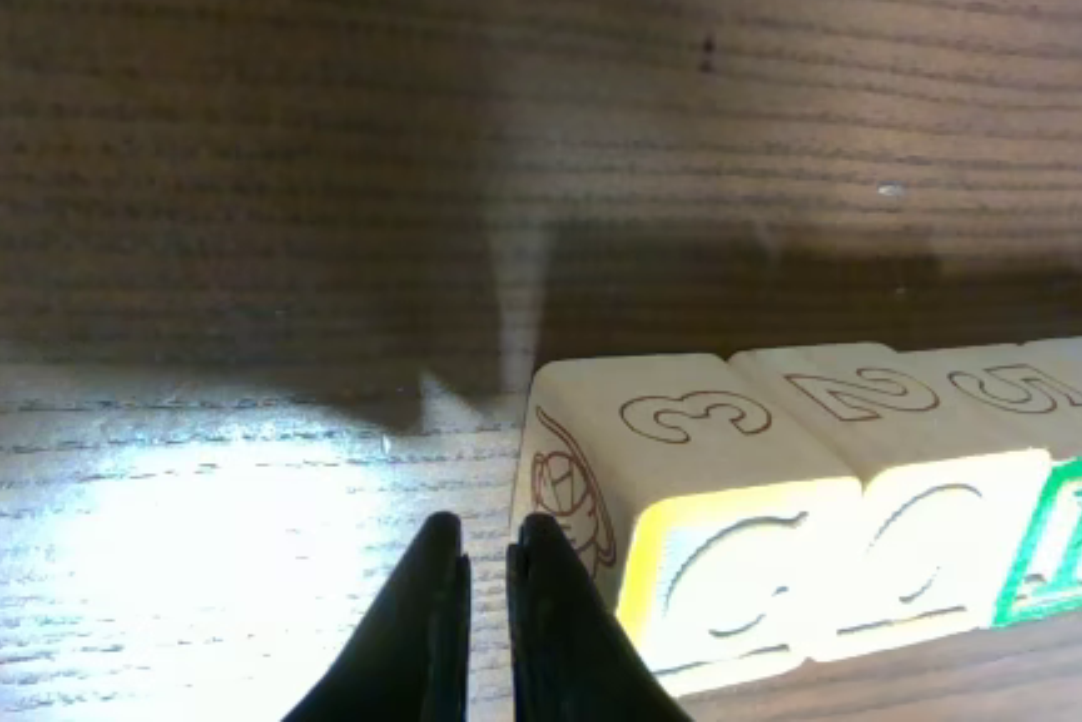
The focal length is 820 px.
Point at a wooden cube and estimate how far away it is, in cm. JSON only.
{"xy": [702, 497], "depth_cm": 8.5}
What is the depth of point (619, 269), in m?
0.107
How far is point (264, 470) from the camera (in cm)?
10.2
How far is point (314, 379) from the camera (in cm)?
9.9
